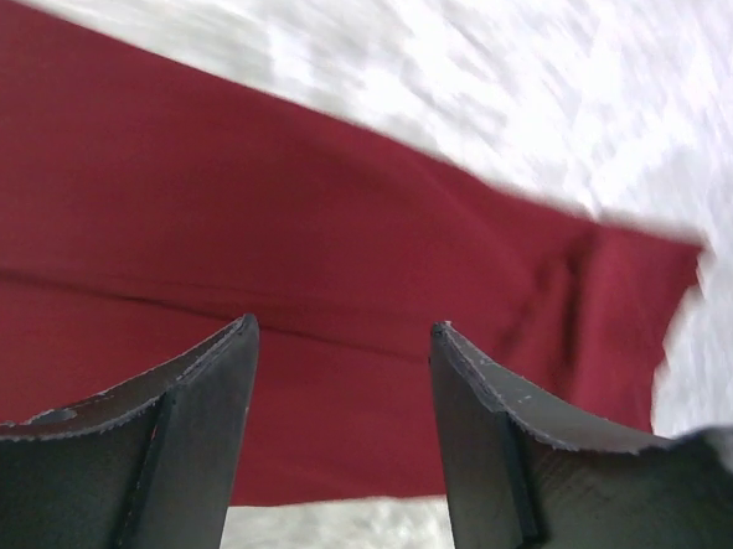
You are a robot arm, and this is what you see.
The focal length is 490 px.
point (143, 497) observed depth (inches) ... 2.9
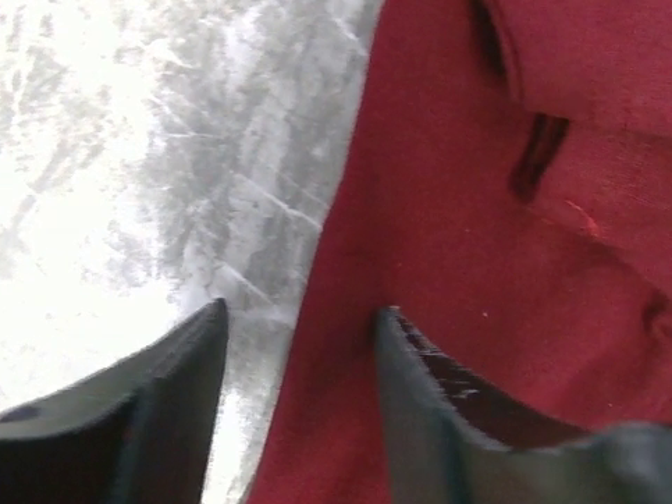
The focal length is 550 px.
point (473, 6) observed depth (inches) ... 5.2
